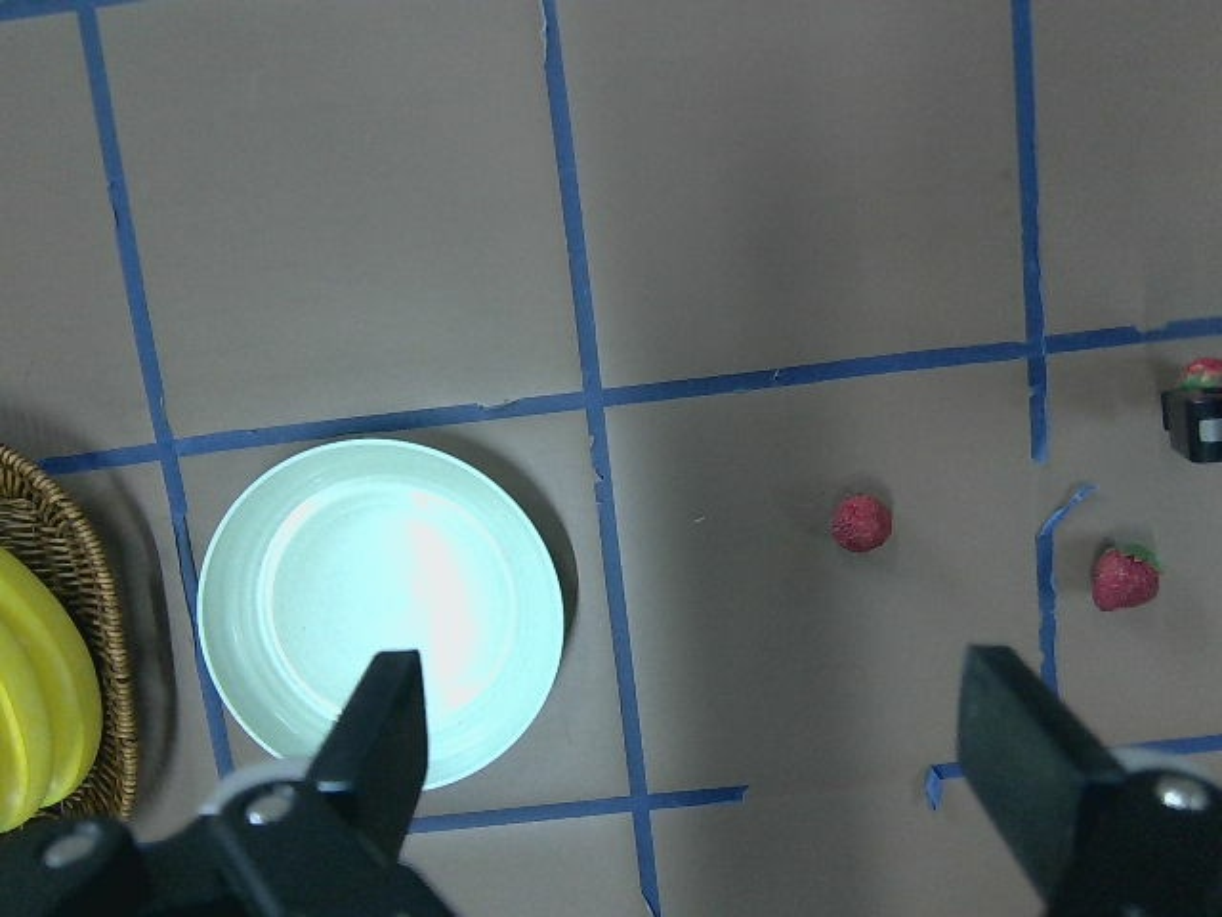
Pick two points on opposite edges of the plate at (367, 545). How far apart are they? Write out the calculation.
Actual size ≈ 19.7 cm
Opposite edges: (204, 569), (560, 646)
Size in the image = √((560 − 204)² + (646 − 569)²) = 364 px
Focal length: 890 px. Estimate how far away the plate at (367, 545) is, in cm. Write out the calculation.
Distance from the camera = focal length × actual size ÷ size in the image = 890 × 19.7 ÷ 364 = 48.2 cm
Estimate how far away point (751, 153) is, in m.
0.465
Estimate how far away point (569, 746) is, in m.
0.514
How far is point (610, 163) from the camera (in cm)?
46.7
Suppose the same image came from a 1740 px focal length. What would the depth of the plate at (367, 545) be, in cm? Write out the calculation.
Distance from the camera = focal length × actual size ÷ size in the image = 1740 × 19.7 ÷ 364 = 94.2 cm
